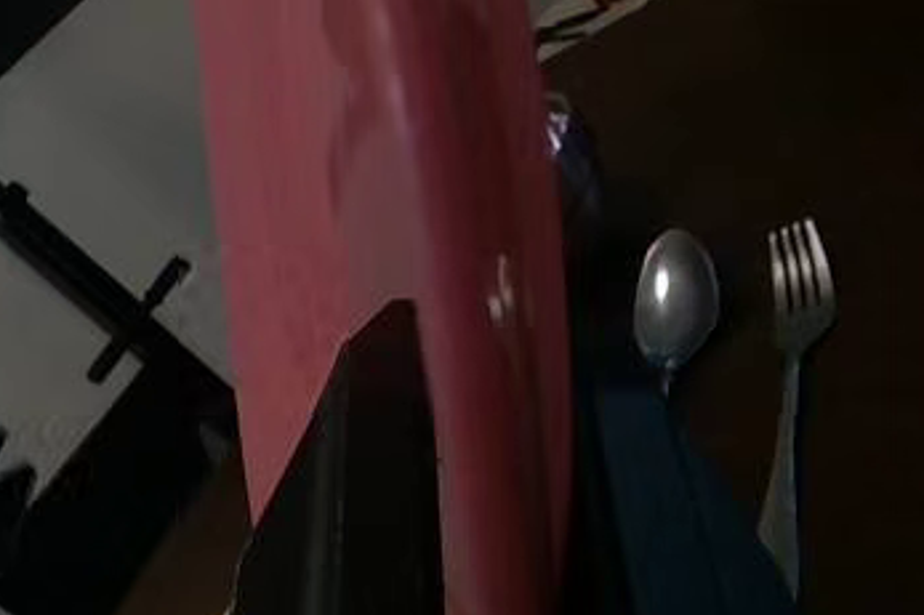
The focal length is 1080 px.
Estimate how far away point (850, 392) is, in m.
0.342
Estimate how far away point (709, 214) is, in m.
0.484
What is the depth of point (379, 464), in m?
0.073
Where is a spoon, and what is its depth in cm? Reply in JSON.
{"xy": [677, 302], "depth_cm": 41.3}
